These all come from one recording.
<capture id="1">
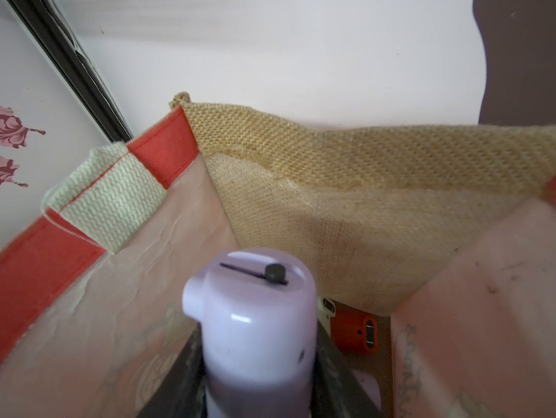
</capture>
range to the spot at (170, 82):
33.0 cm.
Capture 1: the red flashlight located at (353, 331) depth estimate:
23.1 cm.
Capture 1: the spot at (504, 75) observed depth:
18.5 cm.
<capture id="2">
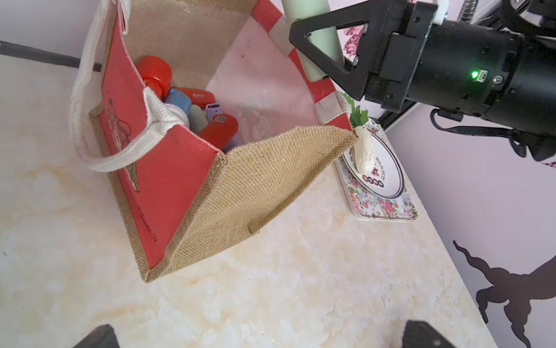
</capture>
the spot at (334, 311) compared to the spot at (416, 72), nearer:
The spot at (416, 72).
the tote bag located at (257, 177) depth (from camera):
28.4 cm.
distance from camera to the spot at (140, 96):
22.5 cm.
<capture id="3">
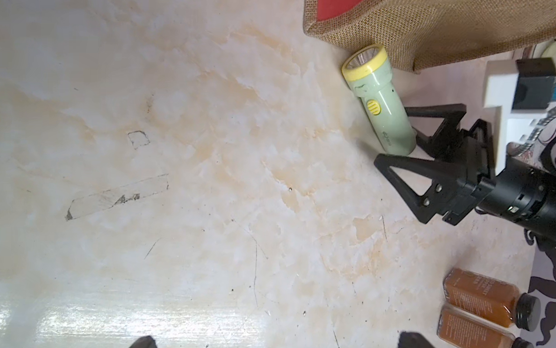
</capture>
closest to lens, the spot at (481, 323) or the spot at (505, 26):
The spot at (505, 26).
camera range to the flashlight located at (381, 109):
32.5 cm.
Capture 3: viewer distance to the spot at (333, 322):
34.2 cm.
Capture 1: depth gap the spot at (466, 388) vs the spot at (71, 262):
5.9 cm.
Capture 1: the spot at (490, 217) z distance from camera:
12.2 cm.
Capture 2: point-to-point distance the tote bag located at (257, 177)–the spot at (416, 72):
15.0 cm.
